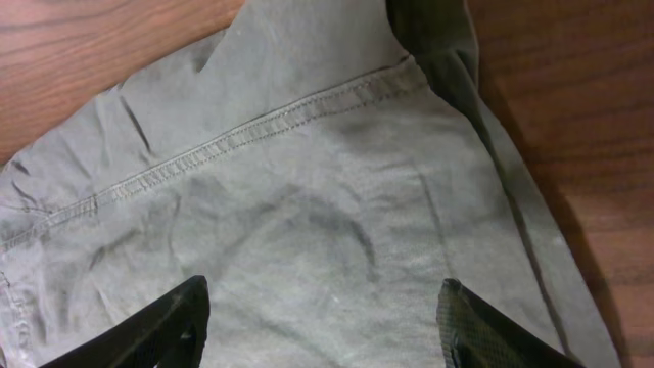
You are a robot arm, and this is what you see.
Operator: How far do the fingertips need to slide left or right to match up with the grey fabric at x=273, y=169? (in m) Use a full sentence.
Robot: Lining my fingers up with the grey fabric at x=273, y=169 takes a sideways move of 0.027 m left.
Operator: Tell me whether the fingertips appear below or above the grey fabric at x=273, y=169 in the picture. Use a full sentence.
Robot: The fingertips appear below the grey fabric at x=273, y=169 in the picture.
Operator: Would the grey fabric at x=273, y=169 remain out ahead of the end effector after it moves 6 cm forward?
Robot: Yep.
